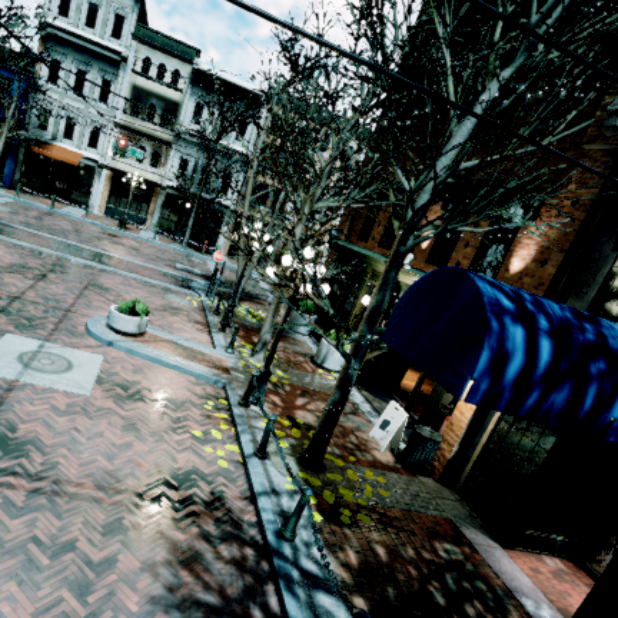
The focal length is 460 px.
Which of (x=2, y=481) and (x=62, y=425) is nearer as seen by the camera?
(x=2, y=481)

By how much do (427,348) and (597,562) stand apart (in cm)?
623

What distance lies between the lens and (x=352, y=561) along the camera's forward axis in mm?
6361

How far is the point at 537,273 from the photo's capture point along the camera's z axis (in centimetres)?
947

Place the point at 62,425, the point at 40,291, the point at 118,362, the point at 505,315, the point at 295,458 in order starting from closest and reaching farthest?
the point at 505,315 < the point at 62,425 < the point at 295,458 < the point at 118,362 < the point at 40,291

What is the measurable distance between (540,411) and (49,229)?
892 inches

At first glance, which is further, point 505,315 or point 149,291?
point 149,291

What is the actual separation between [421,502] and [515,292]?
5081 mm

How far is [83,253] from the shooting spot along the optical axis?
1900 cm

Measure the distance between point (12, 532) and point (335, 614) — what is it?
3901mm

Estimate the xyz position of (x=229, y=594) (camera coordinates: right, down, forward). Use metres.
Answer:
(-0.95, 3.38, 5.07)

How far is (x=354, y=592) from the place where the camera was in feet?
18.9

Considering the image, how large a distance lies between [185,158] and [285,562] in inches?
1230

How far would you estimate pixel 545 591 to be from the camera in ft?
24.9

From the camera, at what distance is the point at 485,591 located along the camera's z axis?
6942 mm

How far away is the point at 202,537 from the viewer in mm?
5781

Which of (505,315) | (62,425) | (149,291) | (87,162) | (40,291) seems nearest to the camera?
(505,315)

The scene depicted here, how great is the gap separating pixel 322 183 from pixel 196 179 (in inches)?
899

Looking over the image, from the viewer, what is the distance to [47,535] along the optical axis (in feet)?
15.7

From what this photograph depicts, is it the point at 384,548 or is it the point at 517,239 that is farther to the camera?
the point at 517,239

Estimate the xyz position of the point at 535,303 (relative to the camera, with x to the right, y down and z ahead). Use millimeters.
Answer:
(2505, -27, 5541)

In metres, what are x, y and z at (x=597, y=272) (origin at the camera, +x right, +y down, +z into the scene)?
(5.00, -0.59, 8.87)

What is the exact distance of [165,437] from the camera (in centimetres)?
777
